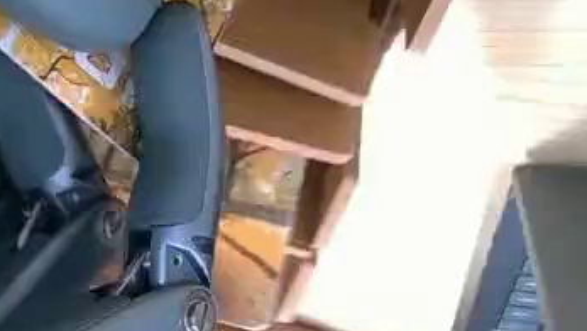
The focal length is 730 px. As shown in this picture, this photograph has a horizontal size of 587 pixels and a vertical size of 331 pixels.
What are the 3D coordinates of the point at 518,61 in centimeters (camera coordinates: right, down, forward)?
(7.8, -3.7, 28.2)

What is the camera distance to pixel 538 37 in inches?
10.73

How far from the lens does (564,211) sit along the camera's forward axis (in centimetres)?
29.4

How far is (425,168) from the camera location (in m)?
0.343

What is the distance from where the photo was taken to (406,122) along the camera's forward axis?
1.040 ft

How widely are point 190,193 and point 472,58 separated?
0.583ft

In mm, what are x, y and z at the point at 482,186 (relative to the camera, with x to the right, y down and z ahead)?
(81, 9, 348)

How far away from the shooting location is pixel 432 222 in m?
0.379

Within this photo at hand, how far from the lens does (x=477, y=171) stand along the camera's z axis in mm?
339

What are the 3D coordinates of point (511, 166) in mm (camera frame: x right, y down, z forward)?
(90, 0, 334)

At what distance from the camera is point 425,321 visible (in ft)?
1.547

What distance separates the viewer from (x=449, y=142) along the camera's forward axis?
32.6cm

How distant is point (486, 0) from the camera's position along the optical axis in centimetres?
26.0
